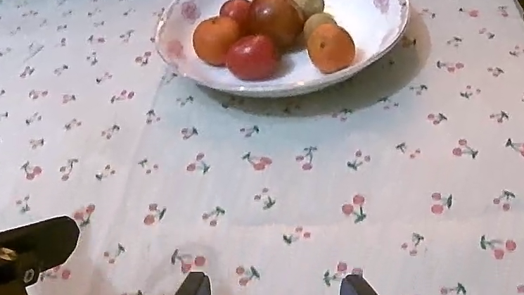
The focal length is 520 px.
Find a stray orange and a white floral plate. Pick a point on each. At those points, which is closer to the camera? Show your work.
Stray orange: at (332, 49), depth ≈ 32.7 cm
White floral plate: at (367, 1), depth ≈ 38.7 cm
Depths: 32.7 < 38.7
Closer: stray orange
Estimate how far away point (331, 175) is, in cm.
29.2
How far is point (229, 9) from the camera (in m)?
0.375
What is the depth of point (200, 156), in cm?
31.6
